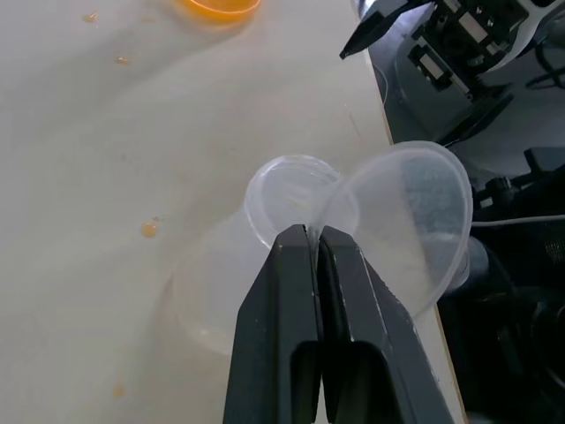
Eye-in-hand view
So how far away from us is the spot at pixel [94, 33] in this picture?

About 27.9 cm

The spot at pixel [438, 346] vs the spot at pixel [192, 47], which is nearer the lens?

The spot at pixel [438, 346]

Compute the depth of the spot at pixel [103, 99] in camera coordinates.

About 25.8 cm

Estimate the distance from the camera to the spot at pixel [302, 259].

About 7.3 cm

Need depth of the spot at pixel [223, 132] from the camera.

About 27.2 cm

